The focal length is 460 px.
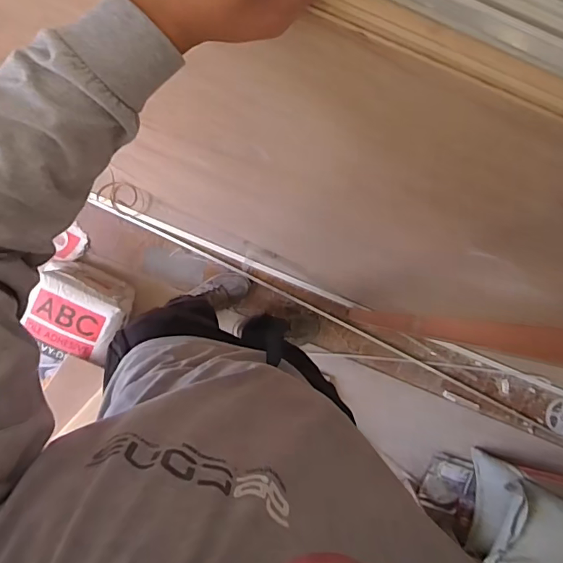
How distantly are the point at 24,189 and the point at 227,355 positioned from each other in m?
0.420

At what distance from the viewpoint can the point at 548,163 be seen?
40.3 cm

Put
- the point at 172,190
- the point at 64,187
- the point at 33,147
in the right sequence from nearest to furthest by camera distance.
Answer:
the point at 33,147, the point at 64,187, the point at 172,190

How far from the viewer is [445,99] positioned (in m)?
0.371

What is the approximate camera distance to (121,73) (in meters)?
0.294

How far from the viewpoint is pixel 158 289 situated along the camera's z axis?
1.539 metres

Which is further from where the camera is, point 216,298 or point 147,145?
point 216,298

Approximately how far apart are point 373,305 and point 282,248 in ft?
1.114

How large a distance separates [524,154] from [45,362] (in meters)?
1.288

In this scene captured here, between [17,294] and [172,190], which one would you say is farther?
[172,190]

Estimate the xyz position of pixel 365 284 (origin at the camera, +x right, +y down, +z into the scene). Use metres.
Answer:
(0.259, 0.006, 1.427)

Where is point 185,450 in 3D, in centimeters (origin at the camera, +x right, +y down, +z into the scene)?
(-6.4, 11.1, 32.7)

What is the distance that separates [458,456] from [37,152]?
162.8cm

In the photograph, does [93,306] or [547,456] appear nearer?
[93,306]

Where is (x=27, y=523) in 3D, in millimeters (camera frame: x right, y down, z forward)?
(-121, 114, 239)

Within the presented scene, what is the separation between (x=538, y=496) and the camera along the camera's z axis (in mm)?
1405

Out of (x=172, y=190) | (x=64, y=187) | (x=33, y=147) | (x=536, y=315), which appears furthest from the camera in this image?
(x=172, y=190)

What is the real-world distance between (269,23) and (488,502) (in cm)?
161.5

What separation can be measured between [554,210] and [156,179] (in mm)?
1200

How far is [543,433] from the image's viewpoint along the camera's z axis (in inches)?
62.54

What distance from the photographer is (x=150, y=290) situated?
1.536m

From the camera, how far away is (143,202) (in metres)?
1.473

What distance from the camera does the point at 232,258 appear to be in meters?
1.505
